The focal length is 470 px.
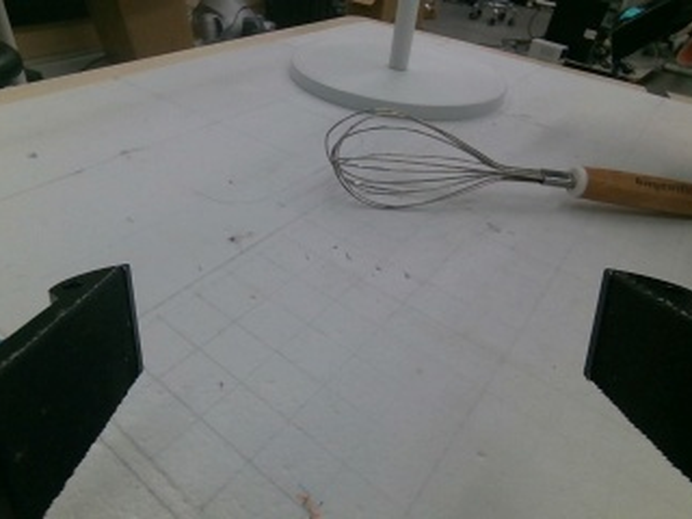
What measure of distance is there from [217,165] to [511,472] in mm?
234

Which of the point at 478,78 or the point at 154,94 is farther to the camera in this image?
the point at 478,78

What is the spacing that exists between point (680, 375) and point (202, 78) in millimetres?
427

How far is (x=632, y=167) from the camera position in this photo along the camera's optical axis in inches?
14.36

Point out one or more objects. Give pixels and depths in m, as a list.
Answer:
- whisk [639,191]: 0.292 m

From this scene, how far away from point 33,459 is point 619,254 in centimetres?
28.7

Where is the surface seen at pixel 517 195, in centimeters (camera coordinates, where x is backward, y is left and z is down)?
(-31.0, -11.0, -4.1)

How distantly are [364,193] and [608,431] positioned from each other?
0.175 m

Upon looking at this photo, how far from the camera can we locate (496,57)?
578 millimetres

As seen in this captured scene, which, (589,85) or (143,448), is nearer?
(143,448)

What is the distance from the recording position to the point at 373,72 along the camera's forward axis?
44.5 cm

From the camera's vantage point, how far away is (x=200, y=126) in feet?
1.110

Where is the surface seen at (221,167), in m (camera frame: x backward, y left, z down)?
(-0.293, 0.079, -0.058)

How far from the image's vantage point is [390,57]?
455mm

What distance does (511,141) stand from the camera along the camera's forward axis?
0.379 meters

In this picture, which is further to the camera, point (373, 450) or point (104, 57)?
point (104, 57)

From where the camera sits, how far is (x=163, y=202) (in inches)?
10.06

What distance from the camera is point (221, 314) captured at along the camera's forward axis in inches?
7.70
